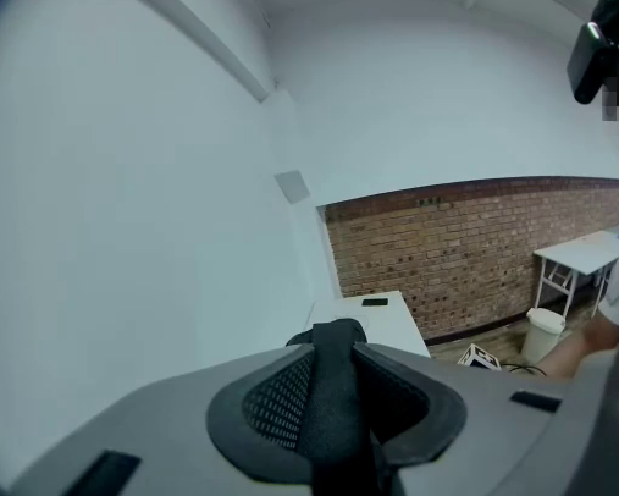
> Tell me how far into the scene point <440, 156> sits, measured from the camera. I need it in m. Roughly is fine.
It's 0.96 meters away.
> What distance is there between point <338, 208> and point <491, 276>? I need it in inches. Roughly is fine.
Around 57 inches, point to point.
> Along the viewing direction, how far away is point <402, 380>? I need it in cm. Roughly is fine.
Somewhere near 6 centimeters.
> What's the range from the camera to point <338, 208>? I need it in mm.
The depth is 1326 millimeters.
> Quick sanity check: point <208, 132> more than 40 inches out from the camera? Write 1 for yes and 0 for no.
0
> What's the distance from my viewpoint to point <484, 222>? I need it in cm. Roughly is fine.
That's 109 centimeters.
